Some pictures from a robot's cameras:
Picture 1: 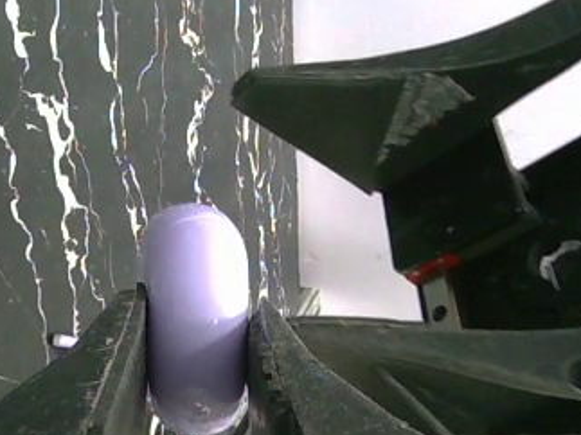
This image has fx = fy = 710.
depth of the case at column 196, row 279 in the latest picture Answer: 5.2 inches
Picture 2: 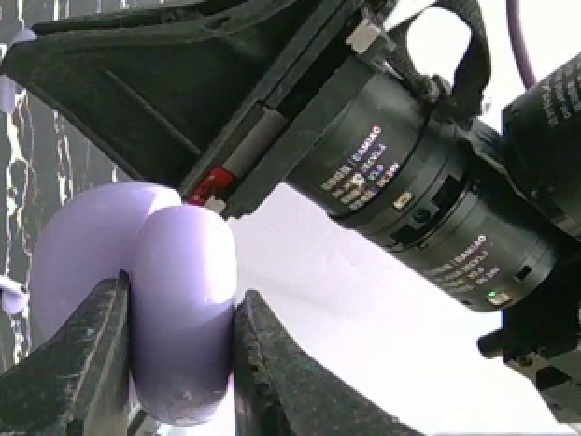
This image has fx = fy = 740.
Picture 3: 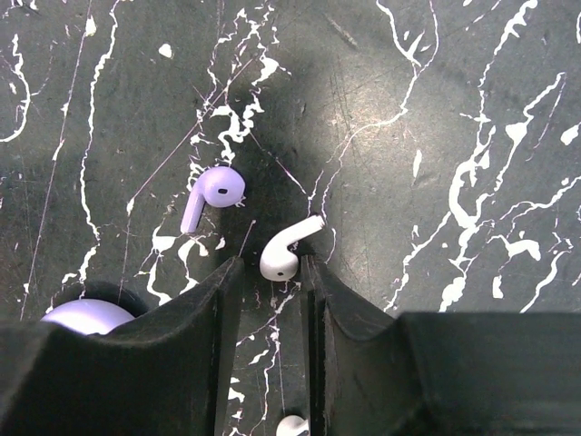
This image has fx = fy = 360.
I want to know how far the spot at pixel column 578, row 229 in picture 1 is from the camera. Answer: 9.1 inches
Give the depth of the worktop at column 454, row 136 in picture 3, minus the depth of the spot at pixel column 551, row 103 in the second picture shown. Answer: -4.4 inches
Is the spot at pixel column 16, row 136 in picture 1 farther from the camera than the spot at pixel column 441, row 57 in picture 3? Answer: yes
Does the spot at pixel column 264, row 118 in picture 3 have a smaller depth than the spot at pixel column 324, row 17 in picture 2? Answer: yes
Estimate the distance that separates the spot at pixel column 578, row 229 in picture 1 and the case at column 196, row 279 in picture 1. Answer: 5.7 inches
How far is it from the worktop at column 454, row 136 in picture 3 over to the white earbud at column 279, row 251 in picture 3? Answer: 3.2 inches
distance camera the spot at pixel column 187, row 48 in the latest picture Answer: 5.0 inches
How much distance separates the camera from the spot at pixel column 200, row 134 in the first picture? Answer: 19.3 inches
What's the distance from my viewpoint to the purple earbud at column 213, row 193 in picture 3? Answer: 5.2 inches
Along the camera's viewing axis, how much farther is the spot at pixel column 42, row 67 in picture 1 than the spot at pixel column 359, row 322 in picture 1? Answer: 5.4 inches
